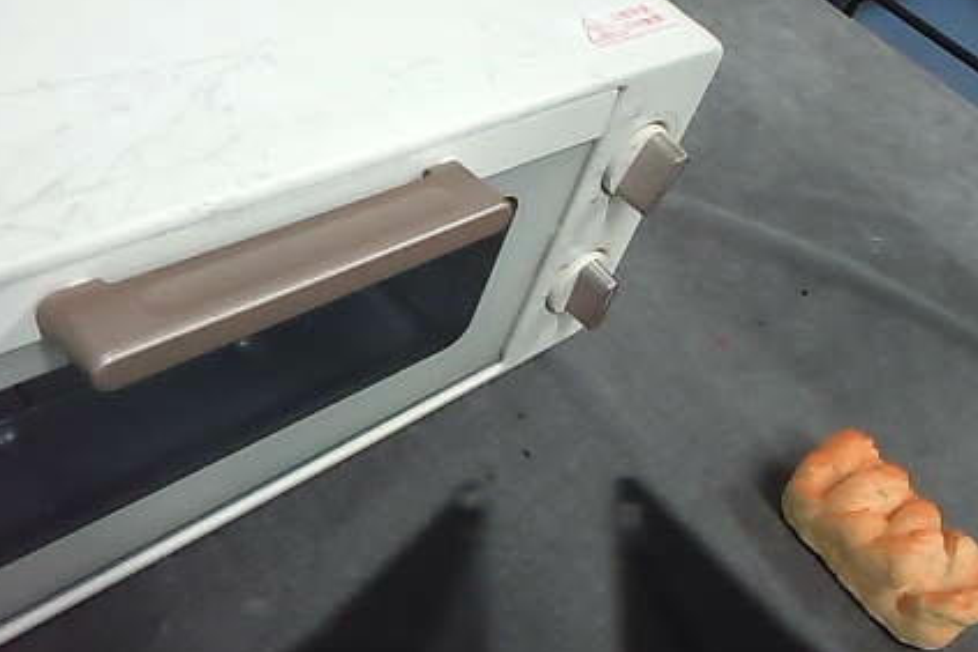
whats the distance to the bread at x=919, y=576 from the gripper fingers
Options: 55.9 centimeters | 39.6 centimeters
39.6 centimeters
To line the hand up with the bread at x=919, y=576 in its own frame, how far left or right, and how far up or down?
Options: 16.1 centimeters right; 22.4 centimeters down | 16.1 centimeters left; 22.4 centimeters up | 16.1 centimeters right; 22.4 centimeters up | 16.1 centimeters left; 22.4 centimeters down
16.1 centimeters right; 22.4 centimeters down
